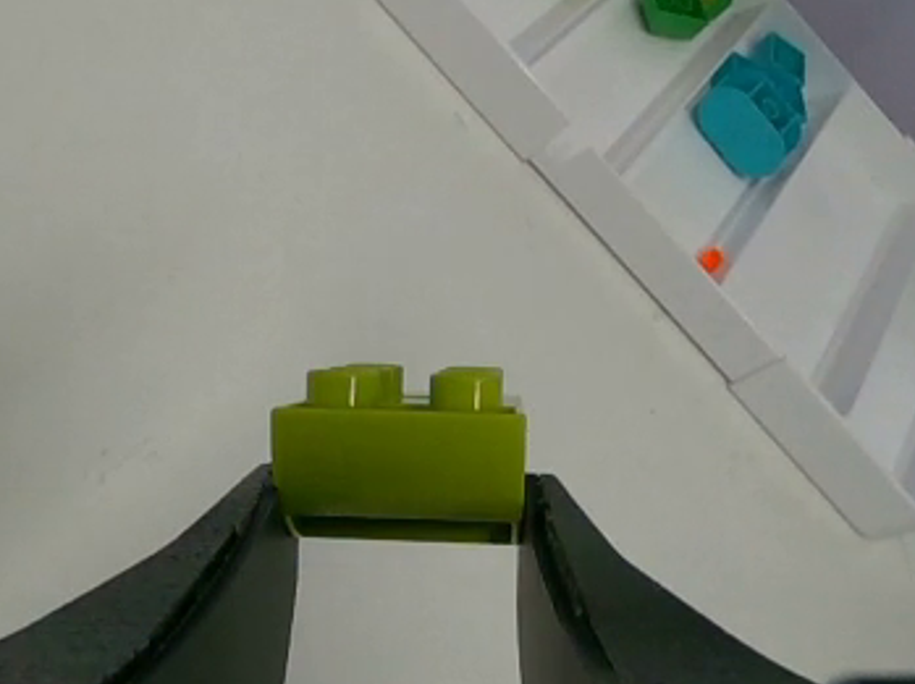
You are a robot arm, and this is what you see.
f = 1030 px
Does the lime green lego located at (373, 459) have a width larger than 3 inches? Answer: nope
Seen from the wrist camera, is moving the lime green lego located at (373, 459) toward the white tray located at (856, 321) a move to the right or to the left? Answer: right
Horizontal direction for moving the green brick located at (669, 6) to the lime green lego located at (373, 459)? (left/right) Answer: left
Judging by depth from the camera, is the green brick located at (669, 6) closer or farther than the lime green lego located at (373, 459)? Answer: farther
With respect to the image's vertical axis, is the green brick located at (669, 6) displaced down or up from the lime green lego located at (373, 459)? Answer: up
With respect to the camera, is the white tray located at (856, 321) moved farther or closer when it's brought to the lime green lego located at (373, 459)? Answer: closer
